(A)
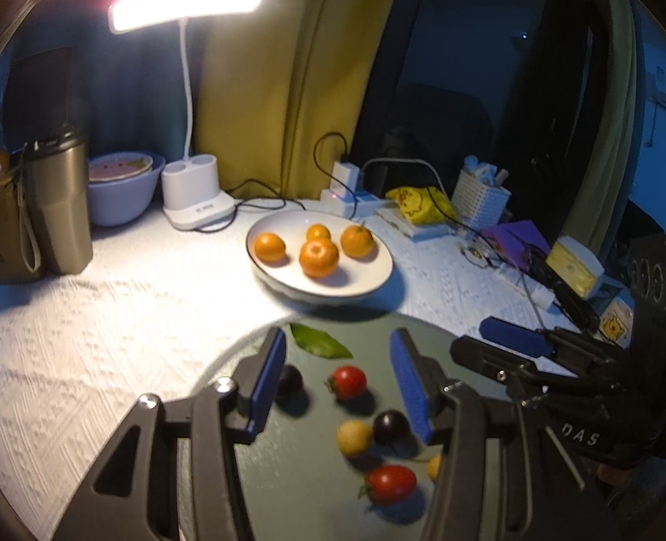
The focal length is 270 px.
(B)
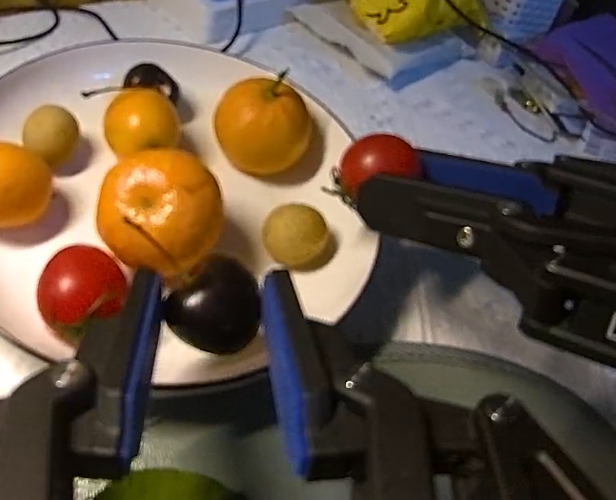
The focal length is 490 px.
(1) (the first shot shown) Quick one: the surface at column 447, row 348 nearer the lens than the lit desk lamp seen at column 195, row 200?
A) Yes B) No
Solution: A
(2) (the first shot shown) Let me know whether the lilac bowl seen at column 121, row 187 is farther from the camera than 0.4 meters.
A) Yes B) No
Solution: B
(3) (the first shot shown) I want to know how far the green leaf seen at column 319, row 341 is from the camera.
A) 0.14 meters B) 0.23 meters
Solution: B
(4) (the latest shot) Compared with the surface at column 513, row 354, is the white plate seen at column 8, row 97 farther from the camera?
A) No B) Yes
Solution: A
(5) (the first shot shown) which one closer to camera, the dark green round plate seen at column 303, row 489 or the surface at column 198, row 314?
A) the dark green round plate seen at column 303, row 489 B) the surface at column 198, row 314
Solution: A
